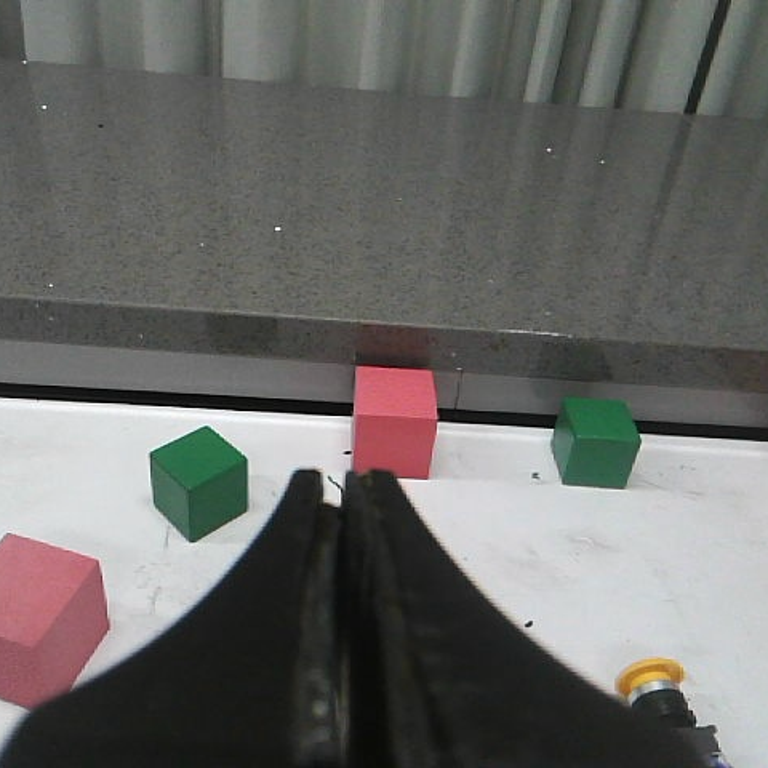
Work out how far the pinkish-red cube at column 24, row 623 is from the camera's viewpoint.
15.8 inches.
